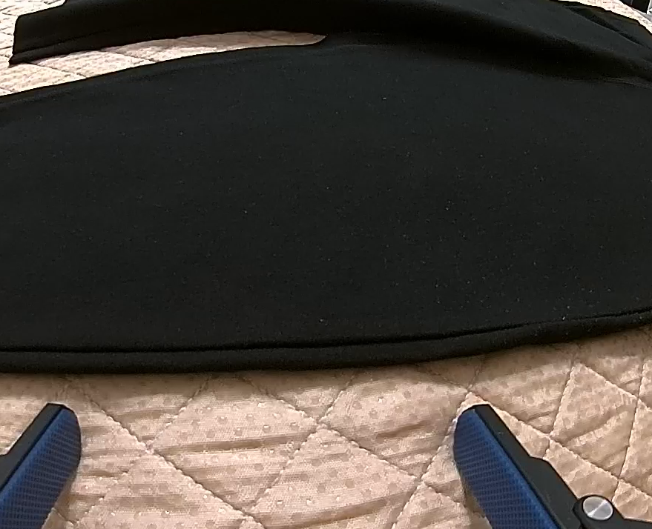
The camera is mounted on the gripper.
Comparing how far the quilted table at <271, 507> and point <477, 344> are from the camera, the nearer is the quilted table at <271, 507>.
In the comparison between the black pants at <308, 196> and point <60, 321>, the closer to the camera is point <60, 321>.
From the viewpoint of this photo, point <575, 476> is 10.6 cm away.
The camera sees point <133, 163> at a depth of 16.1 cm.
